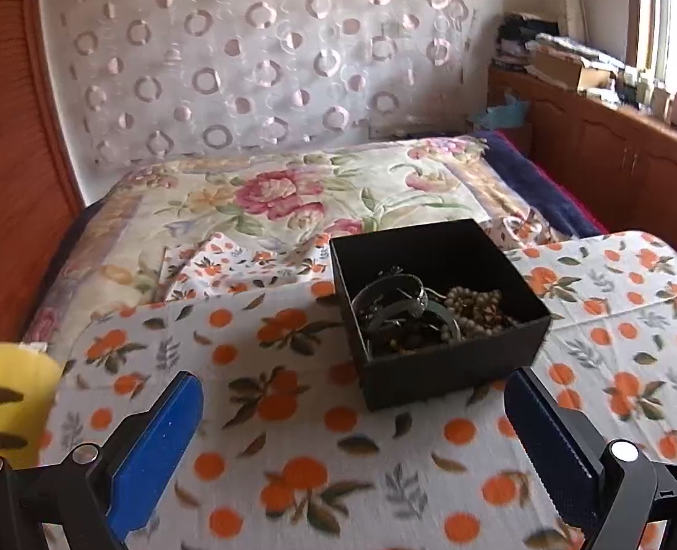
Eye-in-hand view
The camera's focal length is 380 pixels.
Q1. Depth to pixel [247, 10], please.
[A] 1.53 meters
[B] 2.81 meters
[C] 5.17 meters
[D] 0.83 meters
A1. A

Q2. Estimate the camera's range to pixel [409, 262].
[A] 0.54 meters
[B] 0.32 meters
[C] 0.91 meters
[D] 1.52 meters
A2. B

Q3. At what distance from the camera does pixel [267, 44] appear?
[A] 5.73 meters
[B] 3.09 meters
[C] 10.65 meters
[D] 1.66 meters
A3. D

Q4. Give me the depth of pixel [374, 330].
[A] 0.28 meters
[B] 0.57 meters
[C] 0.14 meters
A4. A

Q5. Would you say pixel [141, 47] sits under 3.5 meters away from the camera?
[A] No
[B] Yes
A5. B

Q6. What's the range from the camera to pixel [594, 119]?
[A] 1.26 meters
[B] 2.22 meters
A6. A

